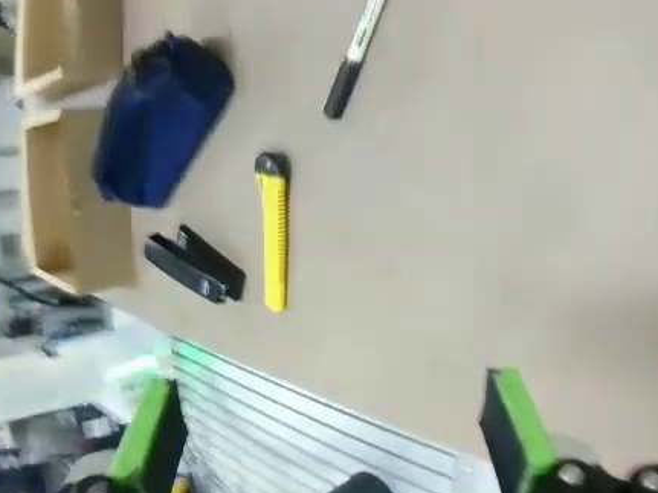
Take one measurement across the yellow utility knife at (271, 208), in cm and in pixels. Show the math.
Real size ≈ 14.3 cm
Opposite edges: (271, 153), (271, 310)
Apparent size = 310 - 153 = 157 px
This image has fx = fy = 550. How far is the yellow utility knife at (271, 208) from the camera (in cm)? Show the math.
Distance from the camera = focal length × real size / apparent size = 550 × 14.3 / 157 = 50.1 cm
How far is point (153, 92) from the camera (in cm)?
46.6
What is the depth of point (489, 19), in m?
0.317
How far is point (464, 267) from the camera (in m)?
0.358
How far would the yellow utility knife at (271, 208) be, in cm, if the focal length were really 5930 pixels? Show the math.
Distance from the camera = focal length × real size / apparent size = 5930 × 14.3 / 157 = 540.1 cm
